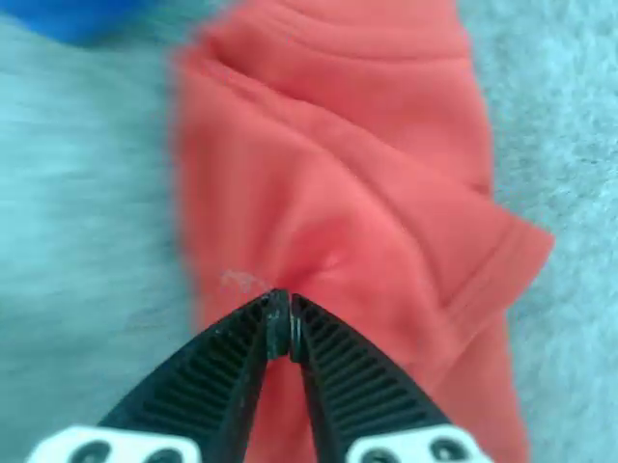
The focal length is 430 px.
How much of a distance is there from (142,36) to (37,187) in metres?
0.06

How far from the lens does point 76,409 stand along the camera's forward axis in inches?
6.62

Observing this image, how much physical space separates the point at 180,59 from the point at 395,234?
3.62 inches

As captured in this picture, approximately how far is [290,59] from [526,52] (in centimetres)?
8.4

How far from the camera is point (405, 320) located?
0.502ft

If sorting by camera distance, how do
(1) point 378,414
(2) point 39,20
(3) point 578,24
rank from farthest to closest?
1. (3) point 578,24
2. (2) point 39,20
3. (1) point 378,414

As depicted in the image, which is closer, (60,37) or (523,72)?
(60,37)

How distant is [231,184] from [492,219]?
0.293ft

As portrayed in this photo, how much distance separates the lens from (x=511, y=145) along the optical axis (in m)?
0.16

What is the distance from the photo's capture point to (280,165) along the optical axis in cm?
14.1

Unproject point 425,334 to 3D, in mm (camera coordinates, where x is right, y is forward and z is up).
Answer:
(38, 154, -36)

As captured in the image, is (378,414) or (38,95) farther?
(38,95)

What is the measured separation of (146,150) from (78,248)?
4.3 centimetres

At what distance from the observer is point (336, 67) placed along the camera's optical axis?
0.14 m

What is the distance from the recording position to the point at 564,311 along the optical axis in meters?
0.18

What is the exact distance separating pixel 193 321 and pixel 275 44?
0.10 meters

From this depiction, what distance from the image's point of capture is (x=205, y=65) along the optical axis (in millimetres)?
140

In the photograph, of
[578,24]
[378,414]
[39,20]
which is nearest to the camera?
[378,414]

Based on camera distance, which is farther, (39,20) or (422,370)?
(422,370)

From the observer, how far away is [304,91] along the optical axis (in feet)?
0.47

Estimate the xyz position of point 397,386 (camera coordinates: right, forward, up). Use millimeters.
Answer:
(17, 92, -33)

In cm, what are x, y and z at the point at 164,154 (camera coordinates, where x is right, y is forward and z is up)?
(-5.3, 14.9, 2.6)

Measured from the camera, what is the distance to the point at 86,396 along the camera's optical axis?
0.17 metres
